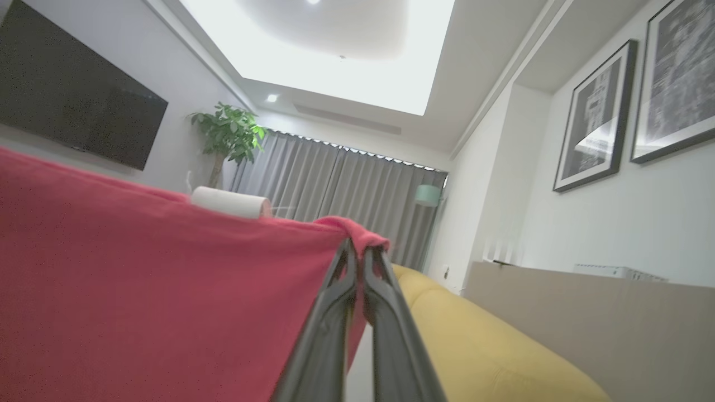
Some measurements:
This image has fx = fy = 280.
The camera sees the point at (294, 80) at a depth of 3.14 meters.
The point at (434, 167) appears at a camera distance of 3.77 meters.
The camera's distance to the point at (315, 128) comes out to 4.00 meters.
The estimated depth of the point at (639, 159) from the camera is 0.91 meters.
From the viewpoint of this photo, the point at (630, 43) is 1.07 meters away.
